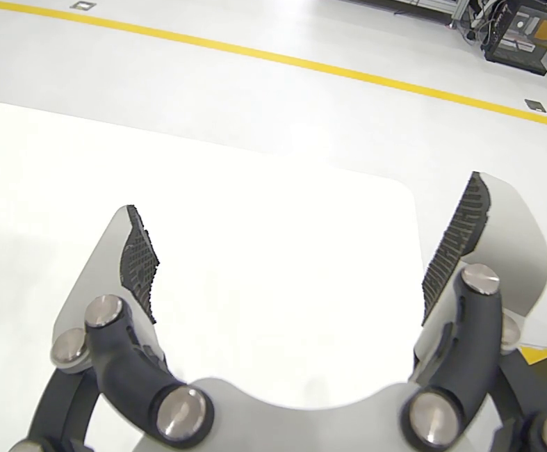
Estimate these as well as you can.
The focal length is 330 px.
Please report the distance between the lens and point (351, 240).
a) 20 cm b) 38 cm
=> b) 38 cm
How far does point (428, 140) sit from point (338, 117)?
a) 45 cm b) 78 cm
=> a) 45 cm
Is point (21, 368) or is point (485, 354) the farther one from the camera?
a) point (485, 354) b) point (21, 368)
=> b) point (21, 368)
